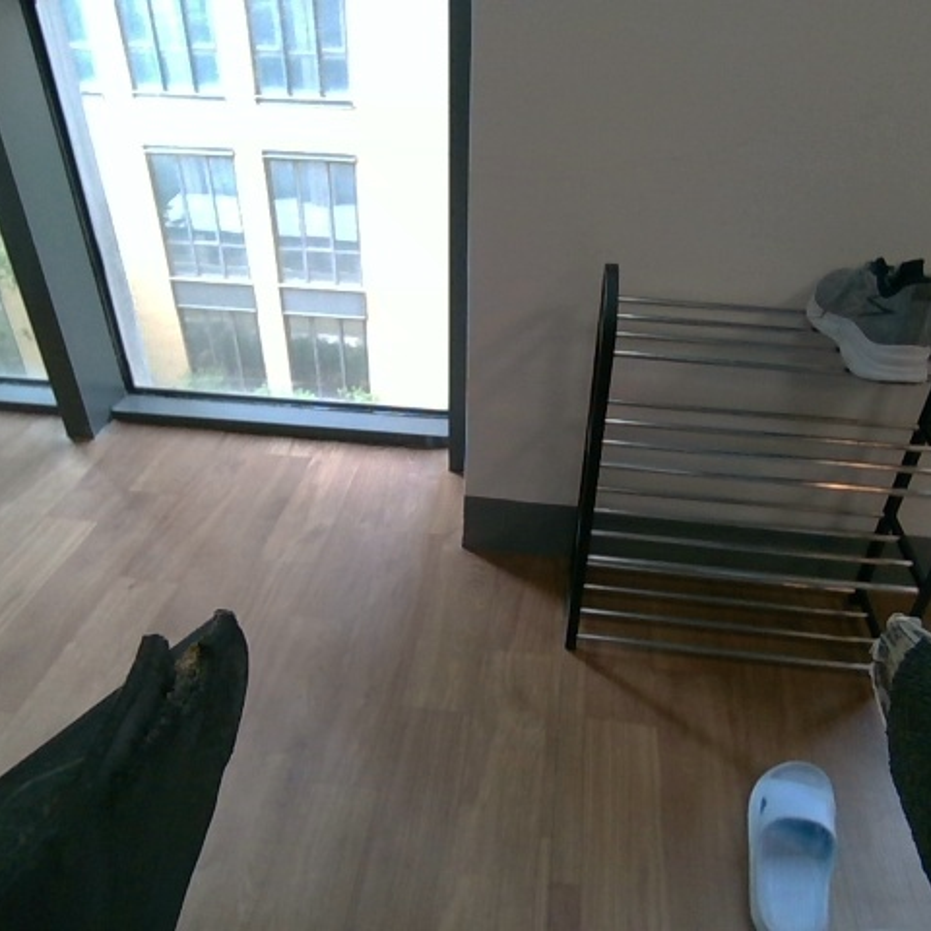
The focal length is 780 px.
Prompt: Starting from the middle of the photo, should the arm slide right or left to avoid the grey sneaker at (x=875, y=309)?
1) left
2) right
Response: 1

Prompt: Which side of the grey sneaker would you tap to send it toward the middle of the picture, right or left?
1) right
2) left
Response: 1

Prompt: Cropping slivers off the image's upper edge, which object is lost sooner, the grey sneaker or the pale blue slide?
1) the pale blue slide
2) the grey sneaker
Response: 2

